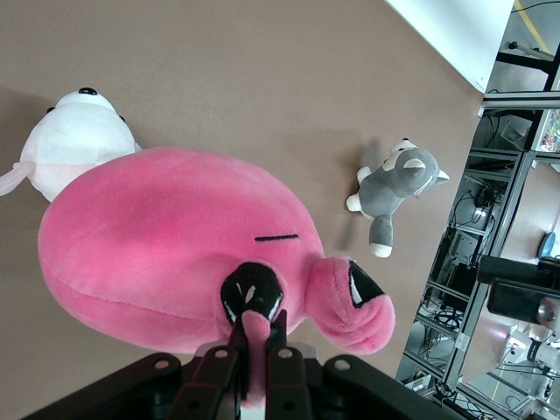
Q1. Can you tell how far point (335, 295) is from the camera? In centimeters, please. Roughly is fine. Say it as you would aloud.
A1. seventeen centimetres

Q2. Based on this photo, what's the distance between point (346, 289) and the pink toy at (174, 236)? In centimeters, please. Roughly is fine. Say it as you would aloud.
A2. nine centimetres

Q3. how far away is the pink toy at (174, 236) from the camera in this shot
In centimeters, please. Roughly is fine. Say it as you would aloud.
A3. seventeen centimetres

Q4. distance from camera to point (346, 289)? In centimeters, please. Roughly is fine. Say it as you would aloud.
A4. seventeen centimetres

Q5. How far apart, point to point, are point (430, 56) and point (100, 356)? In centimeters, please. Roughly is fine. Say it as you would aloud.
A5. ninety-eight centimetres

